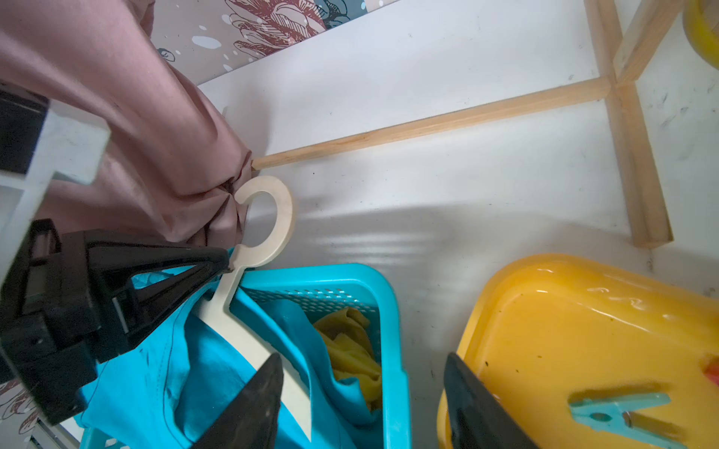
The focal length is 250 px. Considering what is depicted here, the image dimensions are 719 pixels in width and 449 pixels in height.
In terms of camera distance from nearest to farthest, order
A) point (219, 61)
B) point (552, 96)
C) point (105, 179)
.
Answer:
point (552, 96)
point (105, 179)
point (219, 61)

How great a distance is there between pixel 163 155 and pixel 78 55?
11.8cm

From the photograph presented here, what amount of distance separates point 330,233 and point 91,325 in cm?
22.6

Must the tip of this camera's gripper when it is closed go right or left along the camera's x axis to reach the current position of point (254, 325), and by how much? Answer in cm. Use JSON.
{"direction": "left", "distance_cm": 9.0}

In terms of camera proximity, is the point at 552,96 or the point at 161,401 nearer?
the point at 161,401

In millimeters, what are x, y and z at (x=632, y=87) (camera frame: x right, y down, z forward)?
(228, -105, 210)

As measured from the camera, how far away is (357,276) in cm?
17.9

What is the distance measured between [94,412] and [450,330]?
1.172 ft

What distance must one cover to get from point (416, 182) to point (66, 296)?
28.1 cm

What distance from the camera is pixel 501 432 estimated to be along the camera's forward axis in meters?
0.059

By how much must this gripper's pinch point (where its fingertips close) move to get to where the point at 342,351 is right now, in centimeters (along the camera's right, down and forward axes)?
(-1.6, 5.2, 11.8)

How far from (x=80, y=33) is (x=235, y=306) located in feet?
1.082

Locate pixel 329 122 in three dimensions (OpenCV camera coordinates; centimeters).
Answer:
(-4.7, -14.1, 38.4)

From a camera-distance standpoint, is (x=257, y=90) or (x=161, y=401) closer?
(x=161, y=401)

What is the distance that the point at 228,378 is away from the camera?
0.206 meters

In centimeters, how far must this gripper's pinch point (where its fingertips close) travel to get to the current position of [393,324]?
6.8

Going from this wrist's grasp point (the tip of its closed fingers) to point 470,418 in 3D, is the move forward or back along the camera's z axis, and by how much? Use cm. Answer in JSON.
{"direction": "back", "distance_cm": 3.0}

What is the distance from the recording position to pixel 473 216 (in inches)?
10.14

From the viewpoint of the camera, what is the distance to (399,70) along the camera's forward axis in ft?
1.153

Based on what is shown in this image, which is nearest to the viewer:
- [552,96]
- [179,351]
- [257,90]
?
[179,351]

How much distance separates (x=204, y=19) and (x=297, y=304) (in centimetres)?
59.5

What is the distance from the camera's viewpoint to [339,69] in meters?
0.407

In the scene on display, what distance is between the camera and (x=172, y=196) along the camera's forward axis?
1.215ft

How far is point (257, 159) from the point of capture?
0.416 m

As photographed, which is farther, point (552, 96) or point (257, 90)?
point (257, 90)

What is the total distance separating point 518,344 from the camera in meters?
0.211

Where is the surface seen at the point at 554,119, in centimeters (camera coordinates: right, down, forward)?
(19.1, -9.4, 24.9)
